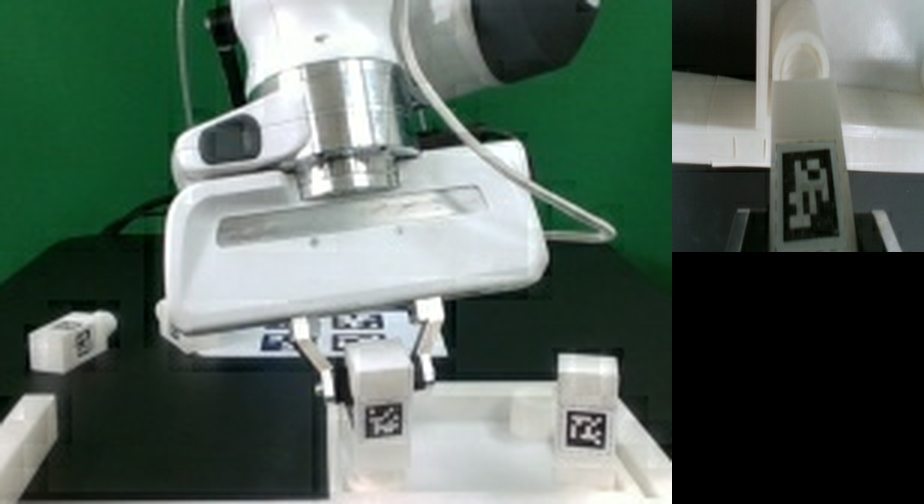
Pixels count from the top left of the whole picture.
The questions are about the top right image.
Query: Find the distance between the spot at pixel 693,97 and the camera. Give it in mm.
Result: Looks like 135 millimeters.
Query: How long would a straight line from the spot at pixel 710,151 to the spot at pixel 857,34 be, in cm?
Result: It comes to 11.4 centimeters.
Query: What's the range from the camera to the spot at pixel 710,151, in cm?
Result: 13.3 centimeters or so.
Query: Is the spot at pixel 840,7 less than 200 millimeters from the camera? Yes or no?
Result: Yes
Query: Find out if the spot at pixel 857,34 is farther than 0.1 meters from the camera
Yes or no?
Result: Yes
